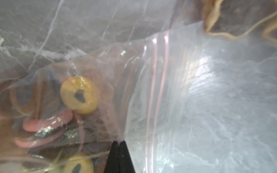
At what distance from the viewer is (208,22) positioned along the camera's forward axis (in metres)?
0.07

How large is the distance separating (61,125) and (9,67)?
64 millimetres

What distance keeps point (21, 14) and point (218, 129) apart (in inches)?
6.52

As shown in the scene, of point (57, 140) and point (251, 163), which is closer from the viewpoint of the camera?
point (57, 140)

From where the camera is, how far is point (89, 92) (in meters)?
0.09

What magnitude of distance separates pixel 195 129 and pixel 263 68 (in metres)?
0.06

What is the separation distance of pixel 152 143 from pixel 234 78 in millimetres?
75

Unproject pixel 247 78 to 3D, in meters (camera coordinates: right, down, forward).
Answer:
(0.069, -0.006, 0.092)

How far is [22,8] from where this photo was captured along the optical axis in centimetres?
7.2

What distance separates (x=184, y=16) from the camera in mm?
75

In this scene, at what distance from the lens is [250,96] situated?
98mm

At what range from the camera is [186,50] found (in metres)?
0.08

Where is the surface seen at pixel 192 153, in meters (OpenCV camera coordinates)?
(0.045, 0.053, 0.119)

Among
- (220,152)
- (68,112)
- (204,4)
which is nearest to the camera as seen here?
(204,4)

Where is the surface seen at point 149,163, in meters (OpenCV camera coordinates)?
(0.009, 0.066, 0.124)

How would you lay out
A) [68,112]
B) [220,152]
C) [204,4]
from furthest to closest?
[220,152] → [68,112] → [204,4]

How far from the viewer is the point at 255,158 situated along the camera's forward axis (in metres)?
0.12

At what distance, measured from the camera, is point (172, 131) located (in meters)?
0.11

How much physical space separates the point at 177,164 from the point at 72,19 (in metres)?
0.14

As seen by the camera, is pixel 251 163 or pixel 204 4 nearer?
pixel 204 4

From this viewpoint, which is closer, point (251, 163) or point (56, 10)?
point (56, 10)

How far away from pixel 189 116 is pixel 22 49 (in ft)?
0.45

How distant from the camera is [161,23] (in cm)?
7.7
